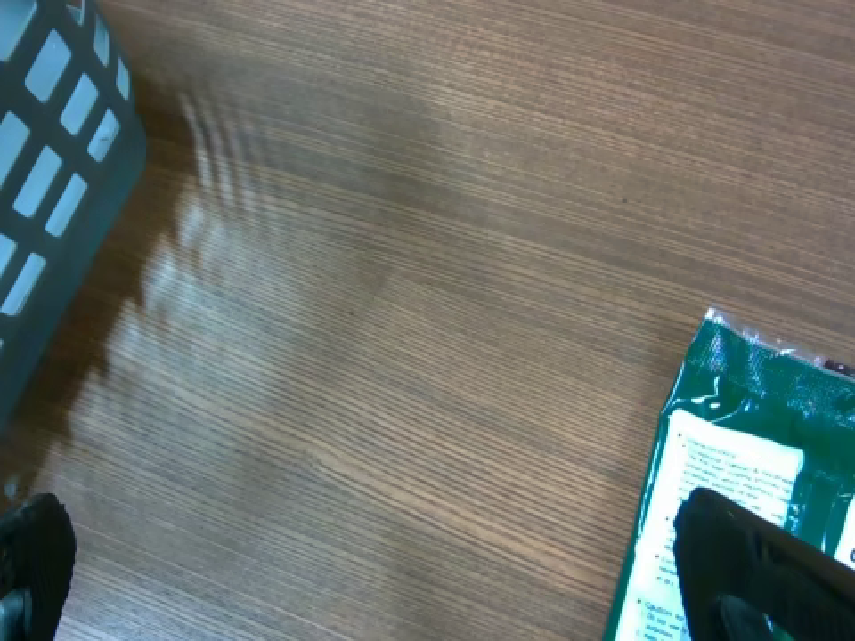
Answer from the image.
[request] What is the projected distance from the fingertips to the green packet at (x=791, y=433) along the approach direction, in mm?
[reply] 121 millimeters
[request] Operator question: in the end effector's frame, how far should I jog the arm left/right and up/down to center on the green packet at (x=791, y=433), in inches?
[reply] right: 6.7 inches, down: 2.8 inches
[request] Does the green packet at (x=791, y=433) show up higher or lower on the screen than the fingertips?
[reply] higher
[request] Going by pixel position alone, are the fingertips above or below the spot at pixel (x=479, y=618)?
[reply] above
